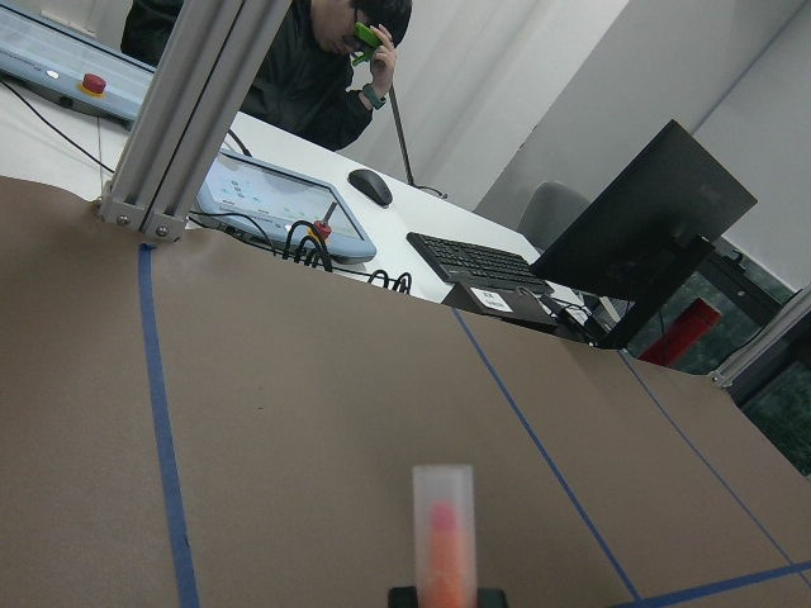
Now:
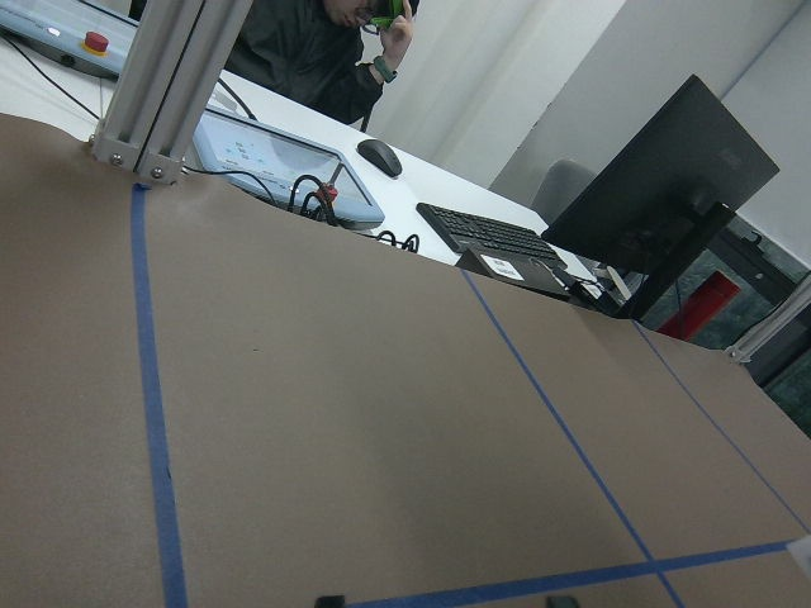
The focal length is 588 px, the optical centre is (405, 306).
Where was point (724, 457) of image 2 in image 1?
[706, 488]
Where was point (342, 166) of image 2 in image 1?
[336, 203]
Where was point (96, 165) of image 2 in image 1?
[104, 226]
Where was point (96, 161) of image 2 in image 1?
[104, 222]
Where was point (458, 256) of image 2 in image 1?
[448, 287]
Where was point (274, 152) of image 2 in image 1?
[268, 189]
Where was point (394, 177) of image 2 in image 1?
[384, 207]
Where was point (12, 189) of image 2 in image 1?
[27, 256]
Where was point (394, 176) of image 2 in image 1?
[384, 205]
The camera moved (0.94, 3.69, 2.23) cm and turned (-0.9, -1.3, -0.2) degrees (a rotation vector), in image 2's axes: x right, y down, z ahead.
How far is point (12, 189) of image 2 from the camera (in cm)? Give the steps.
Match in image 1: (27, 256)
Lens distortion: small
Without the rotation = (27, 256) rotated by (0.9, 1.3, 0.2) degrees = (45, 246)
Parallax in y = 246 - 189 = 57 px
Pixels from centre = 246 - 306 = -60 px
Depth = (focal length * move down - pixels from centre * move ahead) / parallax = (588 * 3.69 - (-60) * 2.23) / 57 = (2169.72 - (-133.8)) / 57 = 2303.52 / 57 = 40.4 cm
